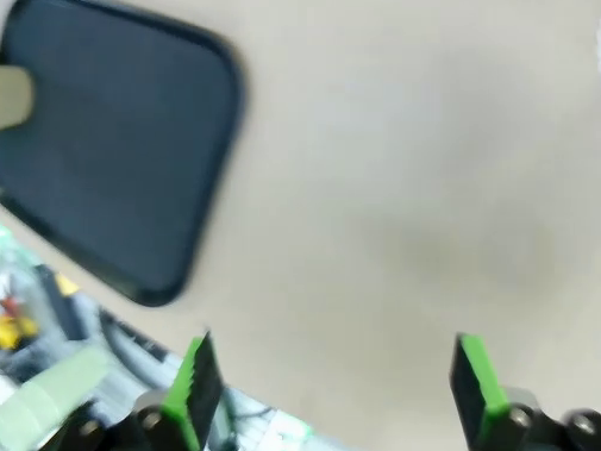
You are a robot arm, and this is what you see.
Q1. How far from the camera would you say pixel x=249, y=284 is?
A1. 37.5 cm.

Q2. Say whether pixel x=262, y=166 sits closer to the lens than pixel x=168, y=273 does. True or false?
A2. True.

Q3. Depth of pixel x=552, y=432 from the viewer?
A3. 8.5 cm.

